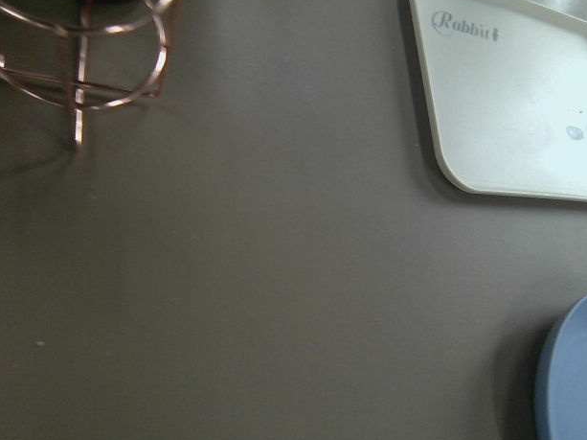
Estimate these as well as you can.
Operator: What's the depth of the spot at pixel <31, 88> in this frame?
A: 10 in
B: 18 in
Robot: A
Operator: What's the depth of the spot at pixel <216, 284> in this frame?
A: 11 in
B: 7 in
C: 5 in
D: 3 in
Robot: A
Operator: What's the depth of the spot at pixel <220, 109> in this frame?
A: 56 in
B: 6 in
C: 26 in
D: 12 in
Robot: D
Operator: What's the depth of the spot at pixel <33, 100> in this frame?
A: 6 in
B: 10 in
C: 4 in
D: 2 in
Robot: B
